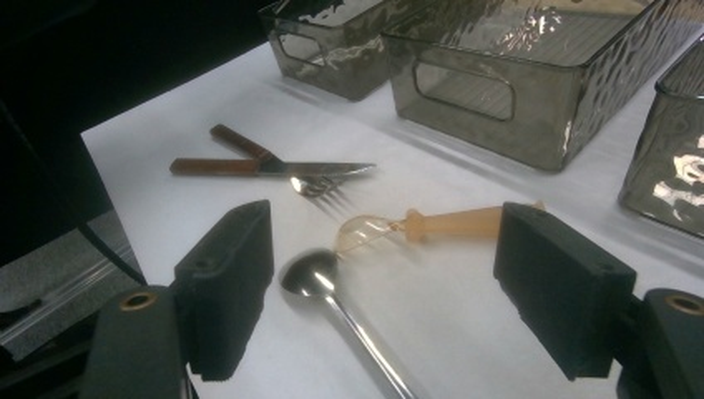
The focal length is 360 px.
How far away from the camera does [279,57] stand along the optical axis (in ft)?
1.421

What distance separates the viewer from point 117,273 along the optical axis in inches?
48.24

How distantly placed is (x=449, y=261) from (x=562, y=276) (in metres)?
0.141

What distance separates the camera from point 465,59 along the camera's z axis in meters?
0.234

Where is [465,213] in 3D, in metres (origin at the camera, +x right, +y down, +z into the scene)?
(0.069, 0.008, 0.219)

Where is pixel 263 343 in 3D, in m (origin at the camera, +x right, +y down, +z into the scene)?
(-0.050, 0.080, 0.202)

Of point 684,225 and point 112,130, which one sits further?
point 112,130

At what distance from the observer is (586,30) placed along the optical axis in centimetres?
36.1

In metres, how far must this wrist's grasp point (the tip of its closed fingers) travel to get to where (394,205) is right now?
0.144

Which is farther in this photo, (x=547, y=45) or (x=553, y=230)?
(x=547, y=45)

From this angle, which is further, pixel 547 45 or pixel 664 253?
pixel 547 45

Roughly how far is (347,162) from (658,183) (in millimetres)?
200

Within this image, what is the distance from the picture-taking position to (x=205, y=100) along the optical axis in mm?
452

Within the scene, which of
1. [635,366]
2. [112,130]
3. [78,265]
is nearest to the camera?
[635,366]

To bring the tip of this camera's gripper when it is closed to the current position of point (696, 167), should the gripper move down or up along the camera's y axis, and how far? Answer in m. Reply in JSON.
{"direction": "up", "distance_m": 0.022}

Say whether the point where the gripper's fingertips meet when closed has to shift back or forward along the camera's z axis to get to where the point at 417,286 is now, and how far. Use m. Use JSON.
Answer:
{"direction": "forward", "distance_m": 0.093}

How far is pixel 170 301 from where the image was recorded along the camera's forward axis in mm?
65

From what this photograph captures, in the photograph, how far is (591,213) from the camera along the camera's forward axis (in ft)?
0.701

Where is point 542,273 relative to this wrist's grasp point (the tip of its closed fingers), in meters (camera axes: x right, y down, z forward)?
(0.034, 0.010, -0.032)

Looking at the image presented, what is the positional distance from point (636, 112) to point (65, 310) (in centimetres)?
150.9

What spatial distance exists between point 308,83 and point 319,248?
0.250m

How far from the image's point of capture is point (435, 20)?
318 mm

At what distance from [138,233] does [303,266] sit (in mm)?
168

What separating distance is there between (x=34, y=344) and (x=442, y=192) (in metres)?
1.395

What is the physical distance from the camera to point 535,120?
0.222 m

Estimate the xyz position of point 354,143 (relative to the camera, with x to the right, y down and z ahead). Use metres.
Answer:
(0.003, -0.049, 0.318)

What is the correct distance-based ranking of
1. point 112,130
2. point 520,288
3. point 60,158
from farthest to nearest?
point 60,158 → point 112,130 → point 520,288
